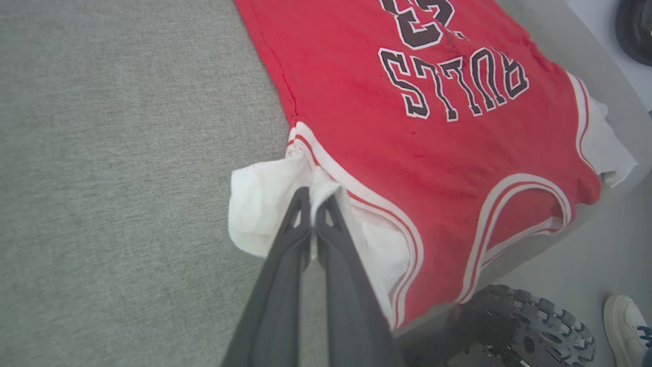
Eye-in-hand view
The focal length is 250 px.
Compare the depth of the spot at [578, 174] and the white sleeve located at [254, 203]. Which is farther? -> The spot at [578, 174]
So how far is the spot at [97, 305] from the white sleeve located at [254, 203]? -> 9.6 centimetres
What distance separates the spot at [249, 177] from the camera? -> 13.5 centimetres
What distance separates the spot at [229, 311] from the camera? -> 14.1 centimetres
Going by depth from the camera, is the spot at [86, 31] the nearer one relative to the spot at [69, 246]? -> No
